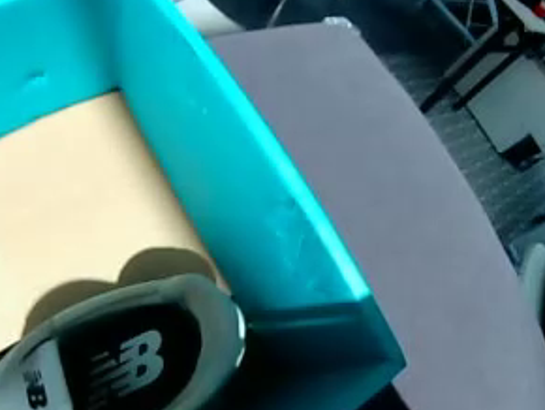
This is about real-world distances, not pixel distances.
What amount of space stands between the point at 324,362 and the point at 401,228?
7.84 inches

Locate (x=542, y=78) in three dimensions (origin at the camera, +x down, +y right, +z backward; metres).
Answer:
(-0.689, 1.218, -1.483)

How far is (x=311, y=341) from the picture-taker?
21.7cm

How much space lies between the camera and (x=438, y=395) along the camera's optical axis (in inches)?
12.08

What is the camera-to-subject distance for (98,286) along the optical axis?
25.8cm

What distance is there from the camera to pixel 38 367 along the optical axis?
0.477ft

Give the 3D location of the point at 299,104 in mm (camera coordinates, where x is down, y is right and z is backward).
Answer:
(-106, 27, -403)

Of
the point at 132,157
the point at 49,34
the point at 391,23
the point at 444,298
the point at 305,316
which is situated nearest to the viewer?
the point at 305,316

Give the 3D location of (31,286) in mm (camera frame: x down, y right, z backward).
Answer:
(48, -173, -242)

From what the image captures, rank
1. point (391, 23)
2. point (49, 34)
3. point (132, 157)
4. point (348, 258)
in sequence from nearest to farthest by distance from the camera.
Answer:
point (348, 258)
point (49, 34)
point (132, 157)
point (391, 23)

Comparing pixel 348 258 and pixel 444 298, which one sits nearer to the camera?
pixel 348 258

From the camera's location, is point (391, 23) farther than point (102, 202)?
Yes

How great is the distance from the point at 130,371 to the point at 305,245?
140 millimetres

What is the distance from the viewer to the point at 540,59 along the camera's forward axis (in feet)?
4.82

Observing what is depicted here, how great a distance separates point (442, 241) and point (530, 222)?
5.801 feet

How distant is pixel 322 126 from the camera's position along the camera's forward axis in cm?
39.8

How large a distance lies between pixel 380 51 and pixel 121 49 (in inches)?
72.41

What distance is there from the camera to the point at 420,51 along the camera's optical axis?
2.01m

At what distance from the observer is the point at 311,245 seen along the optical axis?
181 millimetres

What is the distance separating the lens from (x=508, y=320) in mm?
377

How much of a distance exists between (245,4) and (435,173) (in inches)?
64.00

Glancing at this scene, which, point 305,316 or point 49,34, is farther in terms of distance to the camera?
point 49,34

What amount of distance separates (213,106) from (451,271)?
11.57 inches
